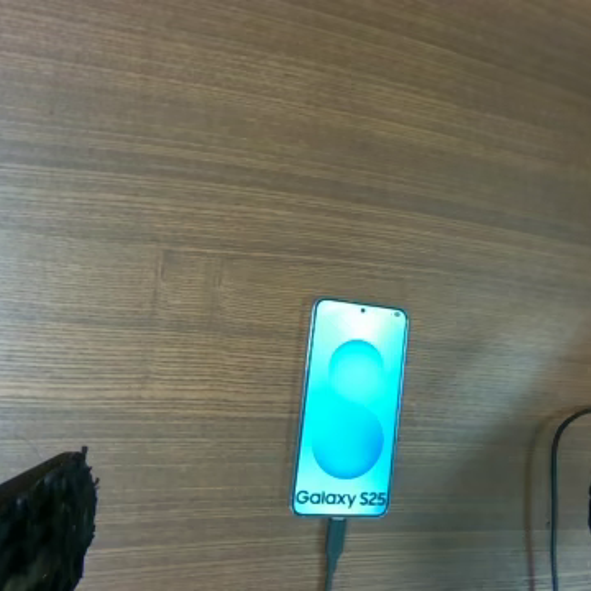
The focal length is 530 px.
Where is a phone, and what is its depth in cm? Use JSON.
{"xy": [360, 330], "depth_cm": 37.3}
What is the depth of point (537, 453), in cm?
42.5
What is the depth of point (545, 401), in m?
0.43
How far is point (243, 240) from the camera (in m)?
0.36
